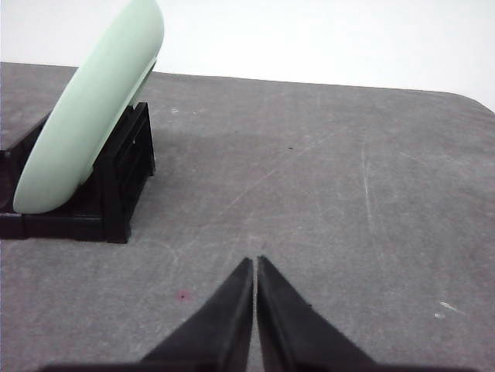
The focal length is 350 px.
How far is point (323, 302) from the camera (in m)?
0.255
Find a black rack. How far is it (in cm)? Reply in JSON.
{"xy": [97, 215], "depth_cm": 28.1}
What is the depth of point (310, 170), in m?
0.412
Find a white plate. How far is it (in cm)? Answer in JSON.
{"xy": [104, 85], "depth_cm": 20.8}
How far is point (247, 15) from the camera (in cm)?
63.1
